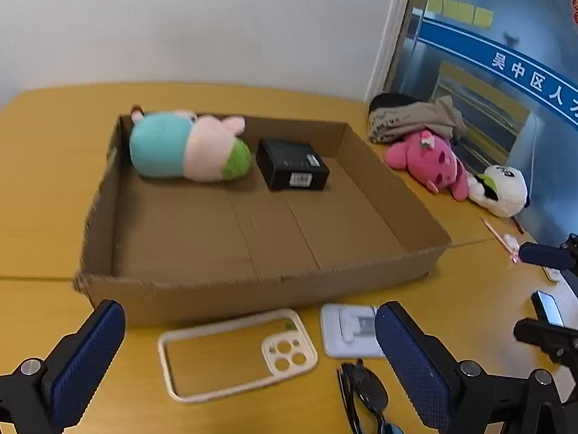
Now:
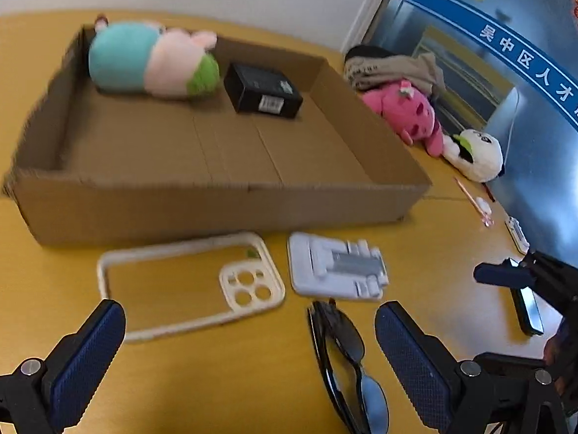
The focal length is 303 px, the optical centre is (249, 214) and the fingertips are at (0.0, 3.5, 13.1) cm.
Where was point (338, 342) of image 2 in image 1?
[362, 397]
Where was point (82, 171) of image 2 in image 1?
[136, 263]
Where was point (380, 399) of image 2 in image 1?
out of view
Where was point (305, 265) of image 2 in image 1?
[335, 333]
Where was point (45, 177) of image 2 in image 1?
[112, 280]
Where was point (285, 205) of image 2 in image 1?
[315, 285]
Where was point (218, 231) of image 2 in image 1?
[259, 309]
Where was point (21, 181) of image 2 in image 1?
[93, 283]
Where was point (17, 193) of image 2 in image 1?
[89, 291]
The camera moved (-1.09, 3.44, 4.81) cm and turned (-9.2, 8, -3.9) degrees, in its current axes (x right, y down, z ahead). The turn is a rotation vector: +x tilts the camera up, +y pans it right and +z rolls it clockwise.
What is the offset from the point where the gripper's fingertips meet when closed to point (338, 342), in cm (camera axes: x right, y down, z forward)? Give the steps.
Match in image 1: (362, 397)
Lens distortion: too large to triangulate
Depth by eye ~ 23.3 cm
Right of the camera ~ 7.5 cm
Down from the camera ~ 10.8 cm
From the fingertips = (right, down, depth) - fingertips = (7.5, 10.8, 23.3) - (0.0, 3.5, 13.1) = (7.5, 7.3, 10.2) cm
Between the fingers? no
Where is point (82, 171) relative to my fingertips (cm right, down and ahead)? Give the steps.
Match in image 1: (136, 263)
Lens distortion: too large to triangulate
Depth by eye ~ 27.8 cm
Right of the camera ~ -17.4 cm
Down from the camera ~ -4.5 cm
From the fingertips = (right, down, depth) - fingertips = (-17.4, -4.5, 27.8) - (0.0, 3.5, 13.1) = (-17.4, -8.0, 14.7) cm
Between the fingers? no
